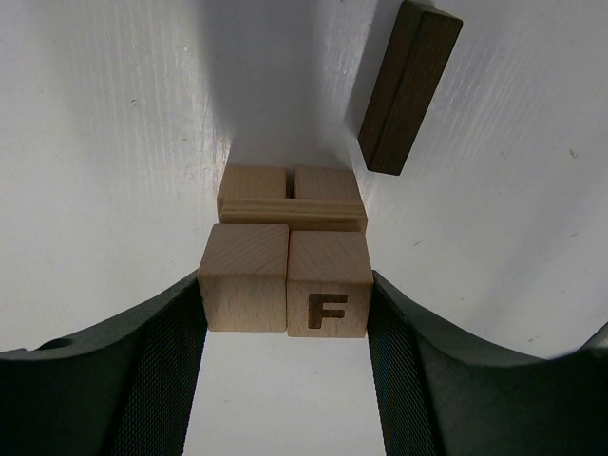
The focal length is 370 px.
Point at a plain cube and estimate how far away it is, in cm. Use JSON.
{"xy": [241, 275], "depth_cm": 12.5}
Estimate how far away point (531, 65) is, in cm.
15.5
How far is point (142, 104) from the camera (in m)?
0.161
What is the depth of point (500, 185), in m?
0.193
